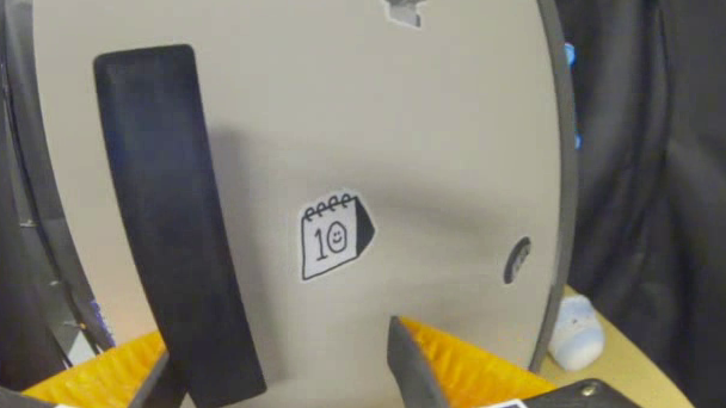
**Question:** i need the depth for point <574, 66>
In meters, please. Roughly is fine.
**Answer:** 0.83 m

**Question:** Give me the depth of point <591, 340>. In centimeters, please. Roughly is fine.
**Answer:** 62 cm

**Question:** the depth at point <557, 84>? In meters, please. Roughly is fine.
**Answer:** 0.30 m

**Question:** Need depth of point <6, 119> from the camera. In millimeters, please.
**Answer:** 627 mm

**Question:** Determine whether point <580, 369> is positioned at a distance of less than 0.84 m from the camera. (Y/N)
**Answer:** Y

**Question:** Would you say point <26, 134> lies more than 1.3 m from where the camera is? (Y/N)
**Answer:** N

